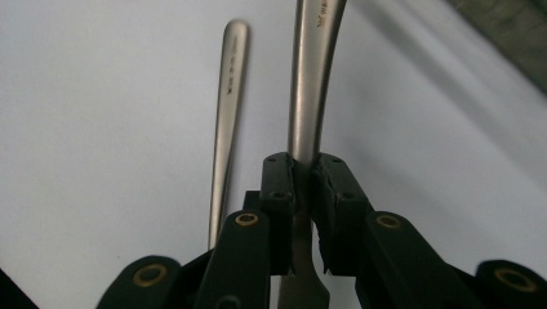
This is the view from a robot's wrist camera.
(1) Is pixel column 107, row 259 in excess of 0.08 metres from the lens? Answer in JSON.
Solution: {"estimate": true}
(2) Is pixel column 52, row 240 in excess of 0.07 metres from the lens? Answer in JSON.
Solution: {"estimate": true}
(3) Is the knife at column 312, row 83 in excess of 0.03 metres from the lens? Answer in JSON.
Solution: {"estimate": true}
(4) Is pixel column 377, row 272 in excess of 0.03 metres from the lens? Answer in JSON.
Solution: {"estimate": true}
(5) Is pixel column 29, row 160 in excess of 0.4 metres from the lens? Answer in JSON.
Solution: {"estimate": false}
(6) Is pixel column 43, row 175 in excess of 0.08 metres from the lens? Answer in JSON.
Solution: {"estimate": true}
